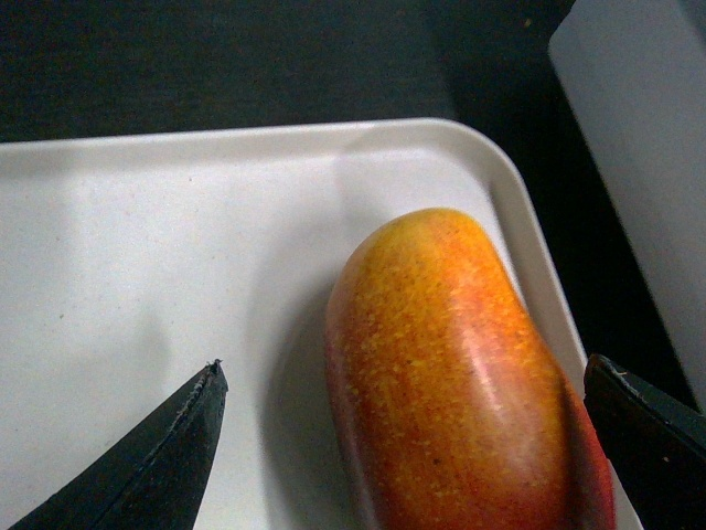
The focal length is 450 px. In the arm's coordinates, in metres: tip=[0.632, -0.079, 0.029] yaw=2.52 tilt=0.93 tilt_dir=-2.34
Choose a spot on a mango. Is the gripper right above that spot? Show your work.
Mango: at (463, 330)
Spot straight below the gripper: (403, 375)
Offset right in the picture ≈ 0.010 m
Offset up in the picture ≈ 0.007 m
Picture right, in the arm's axes = (cos(yaw), sin(yaw)) = (cos(2.52), sin(2.52)) = (-0.813, 0.582)
Picture up, in the arm's axes = (-sin(yaw), cos(yaw)) = (-0.582, -0.813)
Move = offset right × picture right + offset up × picture up = 0.010 × (-0.813, 0.582) + 0.007 × (-0.582, -0.813) = (-0.012, 0.000) m
New position = tip + move = (0.632, -0.079) + (-0.012, 0.000) = (0.620, -0.079) m
Distance to move = √((-0.012)² + 0.000²) = 0.012 m
Lined up (within 0.02 m)? 0.012 < 0.02, so yes
